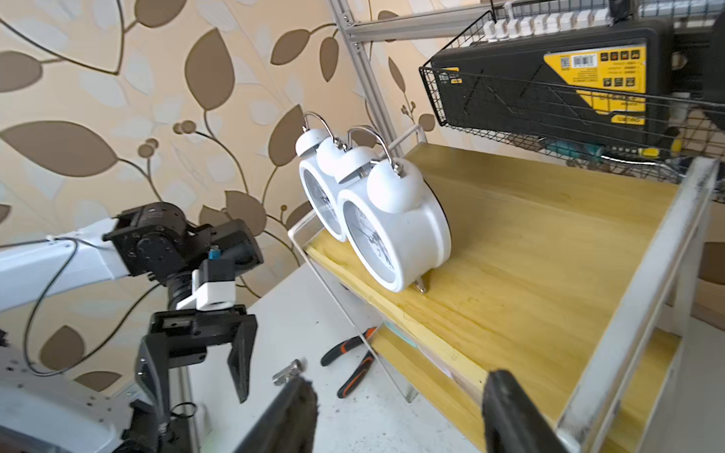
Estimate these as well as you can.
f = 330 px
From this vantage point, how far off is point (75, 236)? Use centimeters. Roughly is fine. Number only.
44
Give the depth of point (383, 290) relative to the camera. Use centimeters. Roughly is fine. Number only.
28
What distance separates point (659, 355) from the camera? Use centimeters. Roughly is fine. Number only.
30
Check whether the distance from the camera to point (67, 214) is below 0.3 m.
nope
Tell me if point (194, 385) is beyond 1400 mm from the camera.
nope
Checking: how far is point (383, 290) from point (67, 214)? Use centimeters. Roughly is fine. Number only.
75
